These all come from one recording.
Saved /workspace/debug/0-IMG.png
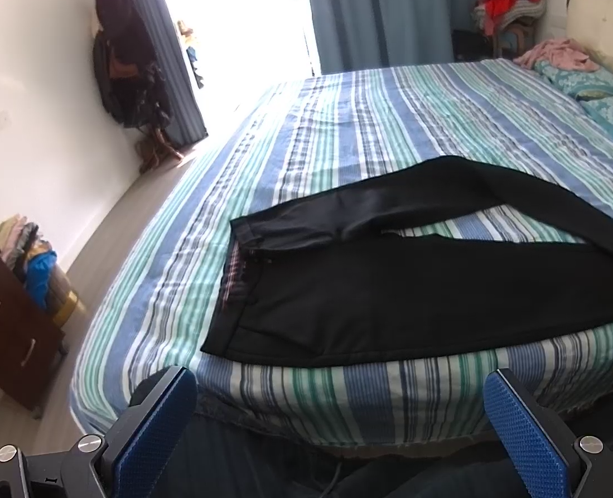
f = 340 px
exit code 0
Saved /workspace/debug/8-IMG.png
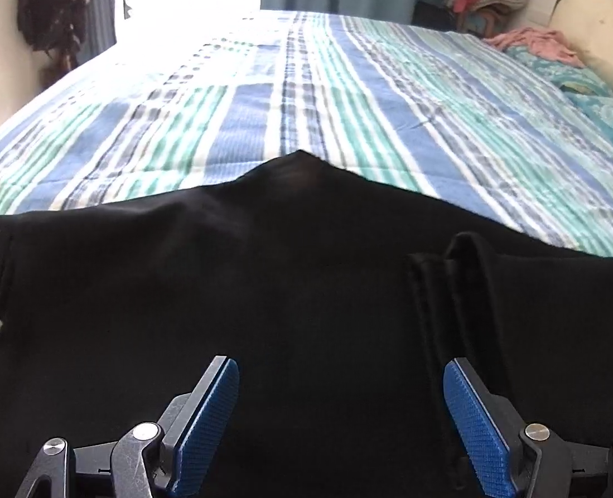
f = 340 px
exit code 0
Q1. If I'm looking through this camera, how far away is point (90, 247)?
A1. 6.7 inches.

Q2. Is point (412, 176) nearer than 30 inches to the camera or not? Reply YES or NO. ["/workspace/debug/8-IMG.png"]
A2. YES.

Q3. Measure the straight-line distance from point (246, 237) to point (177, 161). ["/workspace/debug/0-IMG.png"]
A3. 88.2 inches.

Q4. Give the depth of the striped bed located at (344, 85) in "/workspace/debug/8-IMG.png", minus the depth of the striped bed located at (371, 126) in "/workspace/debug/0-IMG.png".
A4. -20.5 inches.

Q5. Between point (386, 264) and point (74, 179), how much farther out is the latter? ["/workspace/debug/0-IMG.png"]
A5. 55.0 inches.

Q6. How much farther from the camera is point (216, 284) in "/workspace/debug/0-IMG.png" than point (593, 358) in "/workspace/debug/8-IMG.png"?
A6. 16.8 inches.

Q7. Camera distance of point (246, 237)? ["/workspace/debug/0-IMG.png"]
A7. 26.0 inches.

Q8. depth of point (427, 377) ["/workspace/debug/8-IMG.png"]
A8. 6.0 inches.

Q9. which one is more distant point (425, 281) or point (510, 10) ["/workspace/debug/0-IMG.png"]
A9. Point (510, 10).

